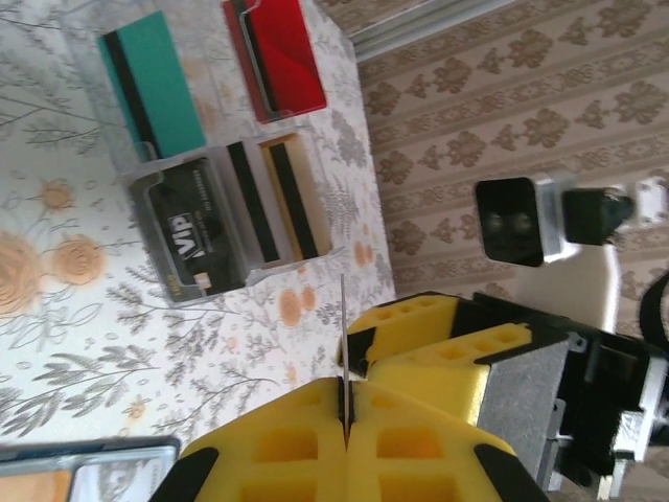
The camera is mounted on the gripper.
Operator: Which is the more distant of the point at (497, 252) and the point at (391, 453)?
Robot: point at (497, 252)
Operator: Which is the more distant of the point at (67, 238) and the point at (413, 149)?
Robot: point at (413, 149)
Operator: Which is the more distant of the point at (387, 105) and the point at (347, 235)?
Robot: point at (387, 105)
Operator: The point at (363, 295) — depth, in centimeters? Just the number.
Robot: 60.4
